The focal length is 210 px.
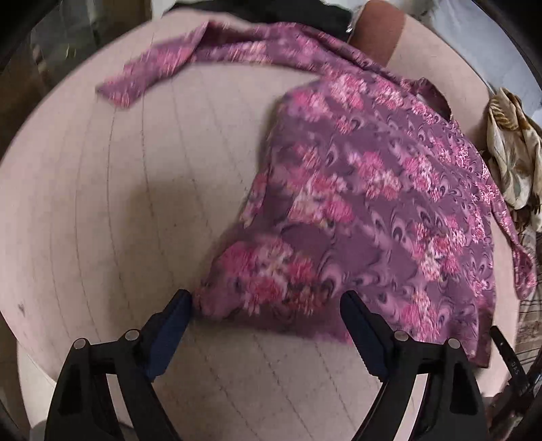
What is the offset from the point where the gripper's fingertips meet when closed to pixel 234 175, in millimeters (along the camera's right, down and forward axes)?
(-22, -75, 11)

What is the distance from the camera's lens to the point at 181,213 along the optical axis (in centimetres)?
12.7

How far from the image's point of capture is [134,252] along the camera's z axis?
113 mm

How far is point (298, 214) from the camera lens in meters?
0.137

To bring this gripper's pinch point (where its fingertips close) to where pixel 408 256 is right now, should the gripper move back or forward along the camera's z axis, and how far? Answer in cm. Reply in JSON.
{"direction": "forward", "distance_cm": 2.2}

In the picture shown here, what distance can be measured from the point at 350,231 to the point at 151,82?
0.806ft

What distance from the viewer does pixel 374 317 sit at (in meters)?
0.081

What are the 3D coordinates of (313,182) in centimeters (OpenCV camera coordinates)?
(3.4, -3.7, 14.7)

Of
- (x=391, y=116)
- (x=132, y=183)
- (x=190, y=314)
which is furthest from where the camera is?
(x=391, y=116)

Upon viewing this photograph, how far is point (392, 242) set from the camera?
0.153m

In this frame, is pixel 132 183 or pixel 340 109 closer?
pixel 132 183

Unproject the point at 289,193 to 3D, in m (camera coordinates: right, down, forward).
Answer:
(0.015, -0.026, 0.138)

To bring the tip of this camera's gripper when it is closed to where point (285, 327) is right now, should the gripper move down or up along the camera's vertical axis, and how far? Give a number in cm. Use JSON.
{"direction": "down", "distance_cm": 2.1}

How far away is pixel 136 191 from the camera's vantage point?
124mm

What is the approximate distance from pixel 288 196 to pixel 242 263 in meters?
0.054

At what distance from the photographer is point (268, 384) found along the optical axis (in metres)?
0.105

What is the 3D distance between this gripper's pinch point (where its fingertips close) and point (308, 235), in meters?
0.043

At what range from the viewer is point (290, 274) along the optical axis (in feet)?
0.400

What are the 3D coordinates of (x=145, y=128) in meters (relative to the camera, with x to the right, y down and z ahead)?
(-0.104, -0.090, 0.141)

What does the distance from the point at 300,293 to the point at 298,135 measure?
11.8cm

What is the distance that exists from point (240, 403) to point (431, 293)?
188 millimetres

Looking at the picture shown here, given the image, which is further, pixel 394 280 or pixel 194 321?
pixel 394 280

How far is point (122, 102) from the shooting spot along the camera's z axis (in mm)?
146

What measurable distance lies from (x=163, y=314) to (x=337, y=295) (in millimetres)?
104

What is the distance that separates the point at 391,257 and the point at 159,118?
231 millimetres

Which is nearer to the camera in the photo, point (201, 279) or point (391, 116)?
point (201, 279)

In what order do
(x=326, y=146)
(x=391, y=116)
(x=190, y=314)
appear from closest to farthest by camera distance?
(x=190, y=314) → (x=326, y=146) → (x=391, y=116)
